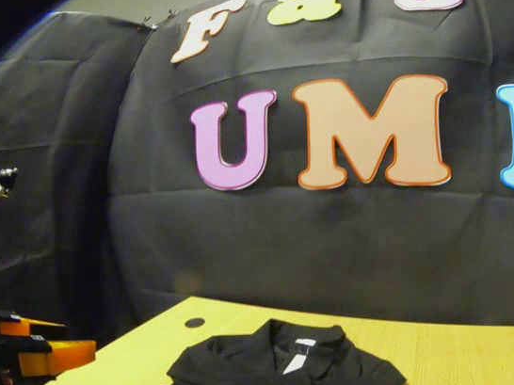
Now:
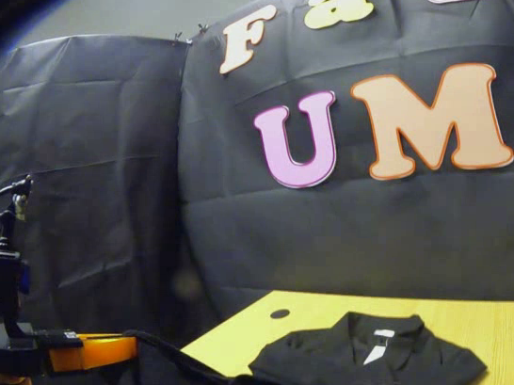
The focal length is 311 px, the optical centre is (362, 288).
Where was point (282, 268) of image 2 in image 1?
[201, 274]
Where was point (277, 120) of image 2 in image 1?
[213, 117]
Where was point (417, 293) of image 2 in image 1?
[336, 309]
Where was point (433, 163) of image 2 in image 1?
[365, 176]
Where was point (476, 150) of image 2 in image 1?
[412, 165]
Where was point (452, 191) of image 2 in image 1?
[382, 206]
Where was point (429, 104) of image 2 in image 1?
[371, 114]
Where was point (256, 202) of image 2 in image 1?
[180, 202]
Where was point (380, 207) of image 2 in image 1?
[306, 217]
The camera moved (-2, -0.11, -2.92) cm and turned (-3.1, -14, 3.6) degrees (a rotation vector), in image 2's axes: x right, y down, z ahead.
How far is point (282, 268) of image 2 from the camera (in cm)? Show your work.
Same point in image 1: (201, 274)
Lens distortion: too large to triangulate
Depth by eye ≈ 98.9 cm
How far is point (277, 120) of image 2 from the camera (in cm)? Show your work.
Same point in image 1: (213, 117)
Lens distortion: too large to triangulate
Depth by eye ≈ 77.7 cm
